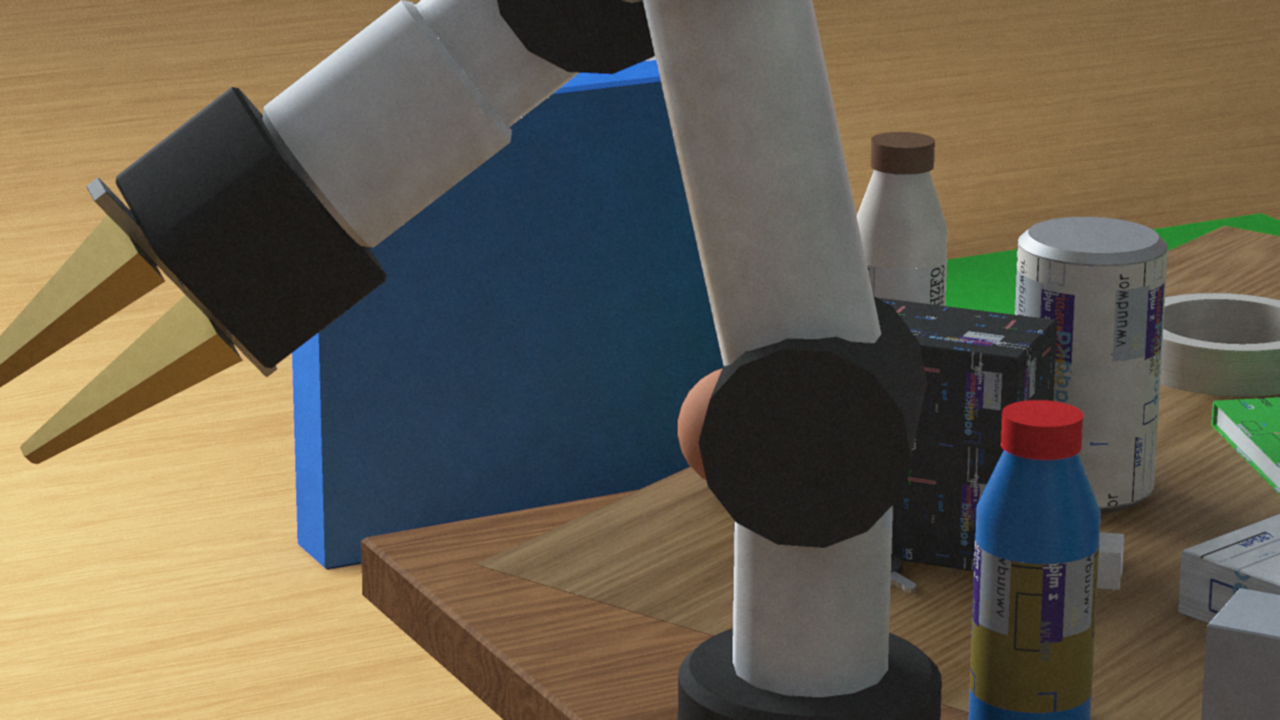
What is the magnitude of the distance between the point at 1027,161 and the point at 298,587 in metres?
1.741

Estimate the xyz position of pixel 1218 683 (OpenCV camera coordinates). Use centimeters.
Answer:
(22.1, 12.3, 127.8)

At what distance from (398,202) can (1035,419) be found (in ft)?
0.820

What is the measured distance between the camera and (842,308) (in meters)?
1.186

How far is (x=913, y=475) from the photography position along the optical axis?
56.42 inches

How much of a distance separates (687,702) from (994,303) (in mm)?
1902

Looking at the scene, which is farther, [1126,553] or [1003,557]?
[1126,553]

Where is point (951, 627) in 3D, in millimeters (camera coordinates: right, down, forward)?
(128, 110, 1377)

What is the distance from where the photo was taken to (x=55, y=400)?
3.558 meters

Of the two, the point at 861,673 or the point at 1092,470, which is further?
the point at 1092,470

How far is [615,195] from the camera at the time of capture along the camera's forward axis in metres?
3.126

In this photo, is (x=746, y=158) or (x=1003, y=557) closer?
(x=746, y=158)

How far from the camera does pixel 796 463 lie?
1185 mm

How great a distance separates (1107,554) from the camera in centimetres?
141.3

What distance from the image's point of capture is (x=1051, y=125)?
15.426ft

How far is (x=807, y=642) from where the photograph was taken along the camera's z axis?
1.219m

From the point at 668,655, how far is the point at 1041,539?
18.4cm
